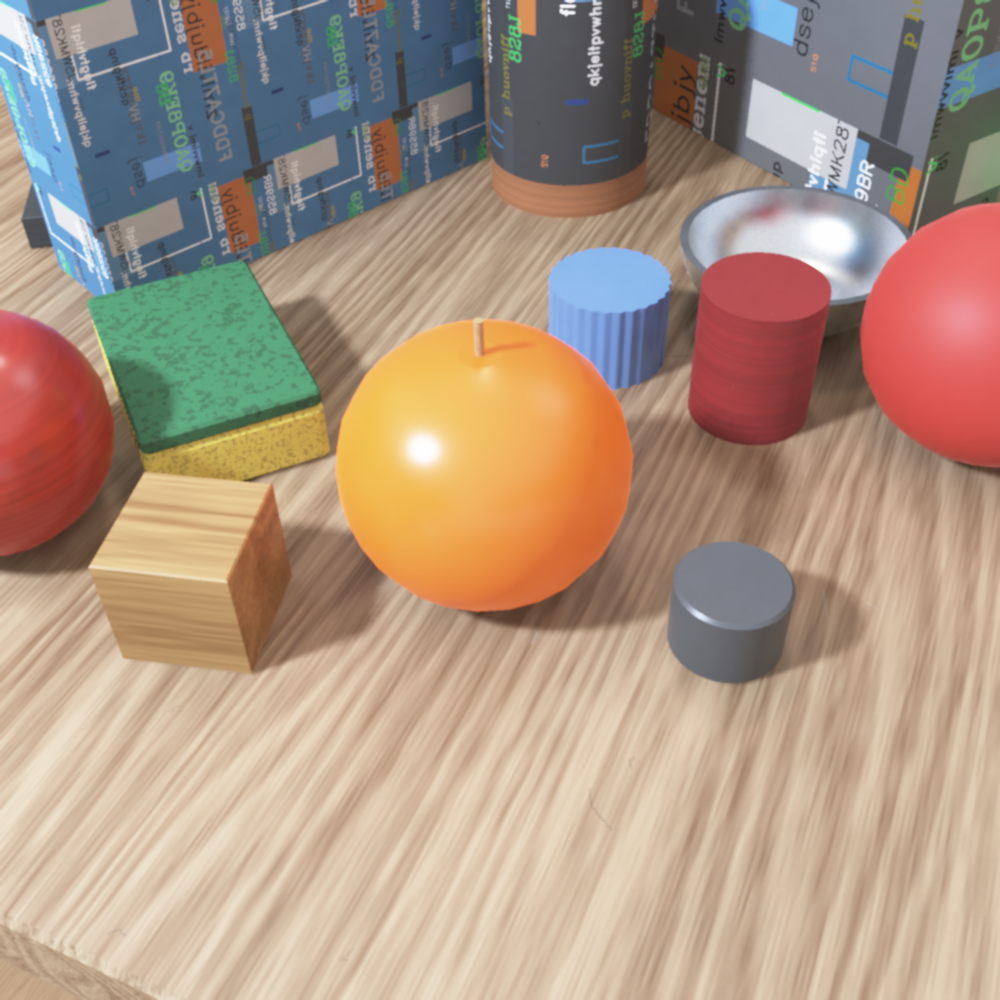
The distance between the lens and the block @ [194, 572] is 290 millimeters.
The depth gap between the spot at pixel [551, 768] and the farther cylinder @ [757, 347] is 63 millimeters.
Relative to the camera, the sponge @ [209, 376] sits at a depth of 366 millimeters.
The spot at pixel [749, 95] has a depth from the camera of 505 millimeters.
